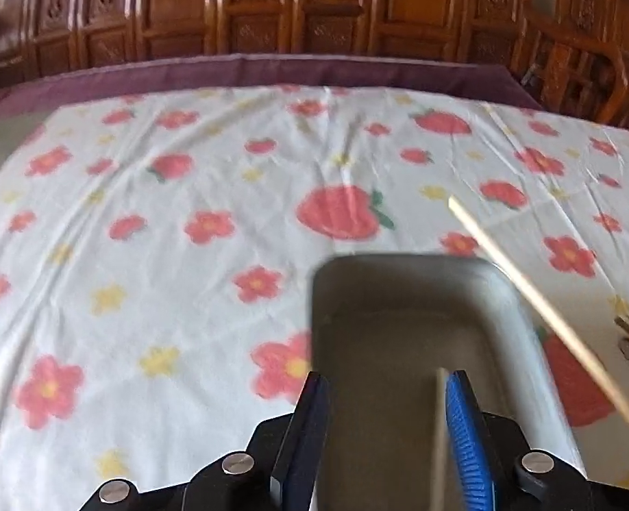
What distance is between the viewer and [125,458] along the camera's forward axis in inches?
7.95

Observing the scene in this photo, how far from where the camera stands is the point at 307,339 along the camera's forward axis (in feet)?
0.684

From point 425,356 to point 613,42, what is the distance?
1404mm

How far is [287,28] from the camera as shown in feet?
3.568

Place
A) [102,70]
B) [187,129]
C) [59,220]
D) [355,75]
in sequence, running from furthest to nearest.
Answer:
1. [102,70]
2. [355,75]
3. [187,129]
4. [59,220]

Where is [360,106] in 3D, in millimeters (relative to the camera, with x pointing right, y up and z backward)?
(57, 201, -543)

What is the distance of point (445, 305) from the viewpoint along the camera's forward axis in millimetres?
270

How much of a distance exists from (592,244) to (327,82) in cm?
73.6

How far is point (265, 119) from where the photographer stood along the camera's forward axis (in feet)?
1.653

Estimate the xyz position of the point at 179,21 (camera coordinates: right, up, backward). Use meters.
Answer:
(-0.430, 0.690, -1.076)

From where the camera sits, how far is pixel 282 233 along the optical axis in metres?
0.344

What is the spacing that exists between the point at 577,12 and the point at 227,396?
1.439m

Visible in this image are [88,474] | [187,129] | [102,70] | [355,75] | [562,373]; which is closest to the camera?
[88,474]

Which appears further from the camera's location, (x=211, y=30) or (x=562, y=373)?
(x=211, y=30)

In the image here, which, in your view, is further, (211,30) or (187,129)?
(211,30)

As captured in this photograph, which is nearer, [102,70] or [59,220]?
[59,220]

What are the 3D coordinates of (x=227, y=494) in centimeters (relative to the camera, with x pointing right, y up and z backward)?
(-1.8, -4.4, -6.9)

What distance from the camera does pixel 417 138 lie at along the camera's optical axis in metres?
0.478

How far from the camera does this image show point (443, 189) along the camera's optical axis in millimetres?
396

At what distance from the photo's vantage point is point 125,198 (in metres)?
0.381

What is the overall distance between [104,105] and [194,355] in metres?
0.494

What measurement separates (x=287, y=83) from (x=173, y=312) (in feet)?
2.499

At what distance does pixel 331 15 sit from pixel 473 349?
1105mm
